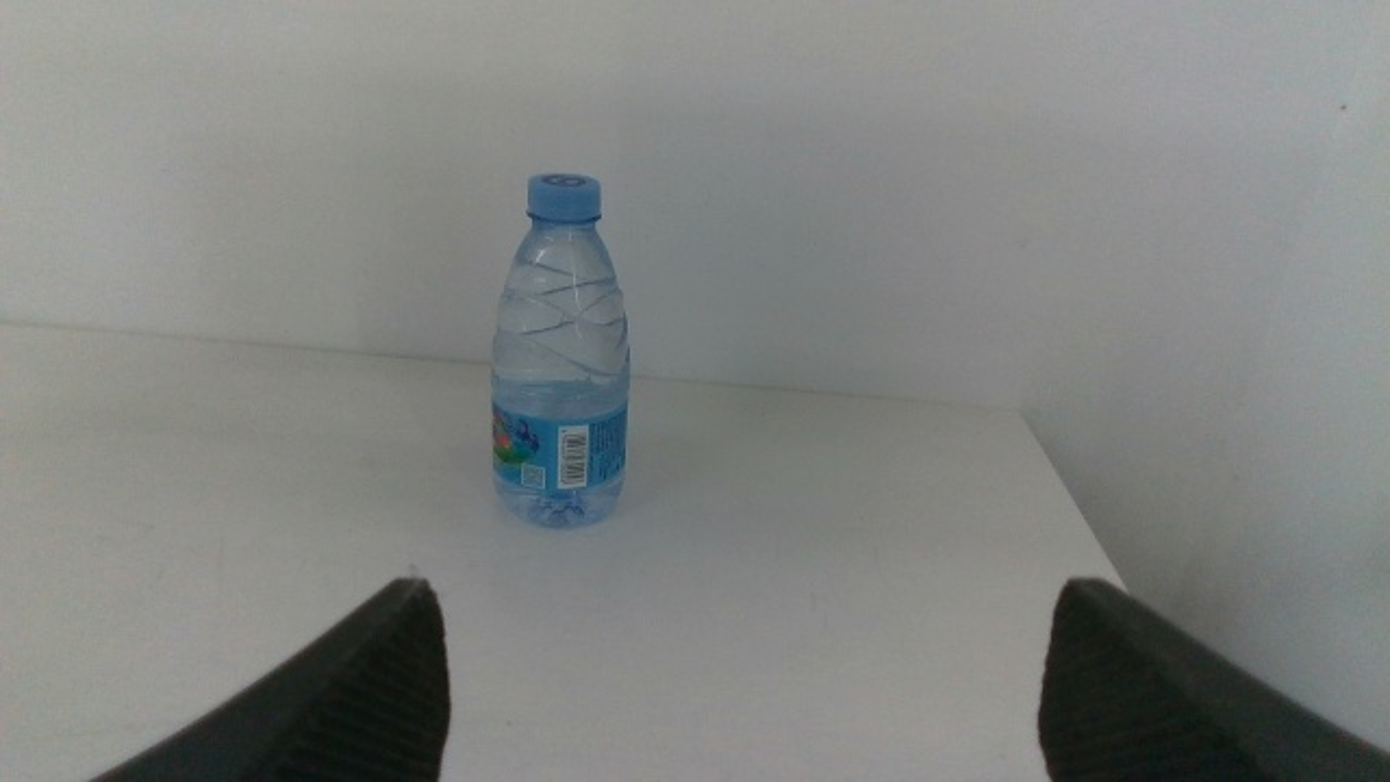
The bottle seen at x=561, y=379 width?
About 6.2 centimeters

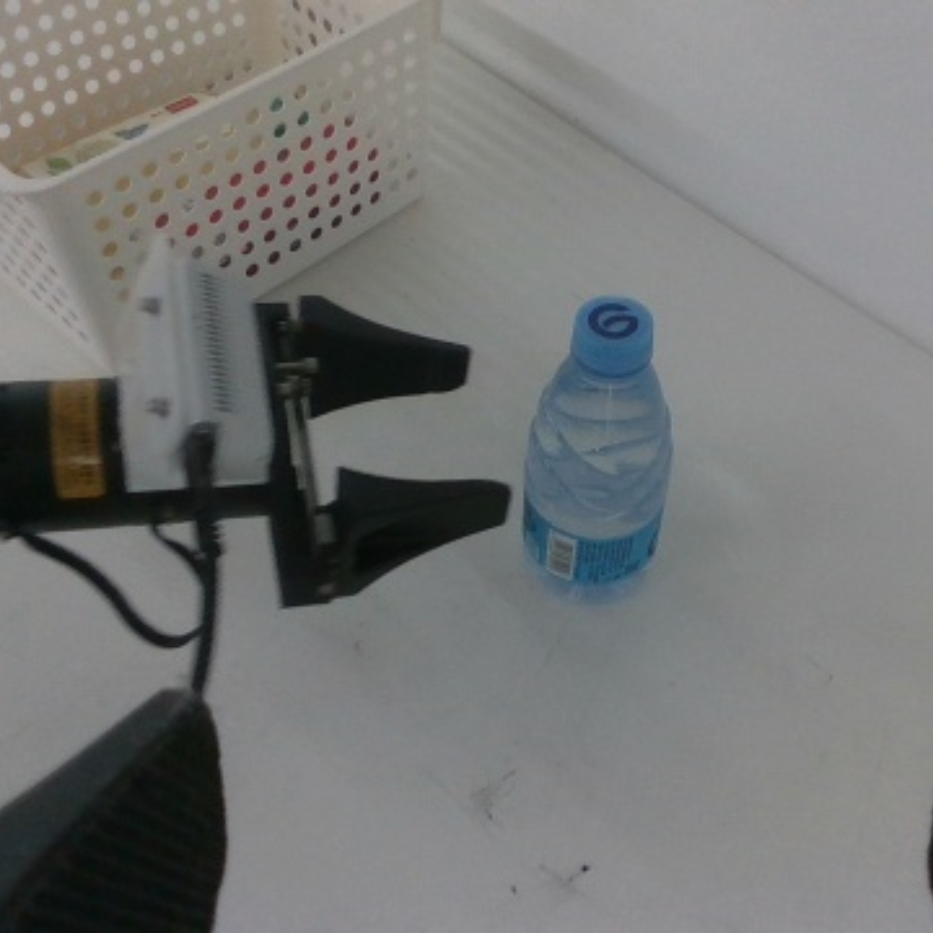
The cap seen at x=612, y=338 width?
About 3.0 centimeters

